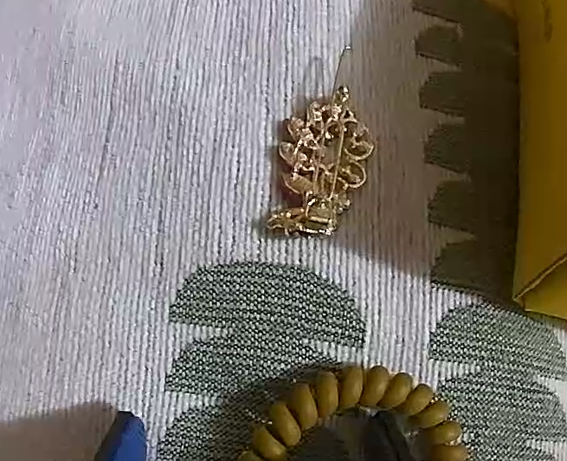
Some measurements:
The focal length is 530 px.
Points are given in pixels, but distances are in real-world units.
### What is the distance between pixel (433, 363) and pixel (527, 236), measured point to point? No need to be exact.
approx. 38 millimetres

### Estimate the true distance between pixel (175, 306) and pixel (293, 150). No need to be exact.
approx. 47 millimetres

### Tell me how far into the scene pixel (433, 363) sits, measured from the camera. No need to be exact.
approx. 121 millimetres

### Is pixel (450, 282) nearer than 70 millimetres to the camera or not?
no

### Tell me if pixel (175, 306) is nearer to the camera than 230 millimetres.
yes

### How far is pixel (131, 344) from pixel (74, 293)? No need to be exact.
approx. 21 millimetres

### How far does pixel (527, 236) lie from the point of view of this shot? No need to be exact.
approx. 117 millimetres

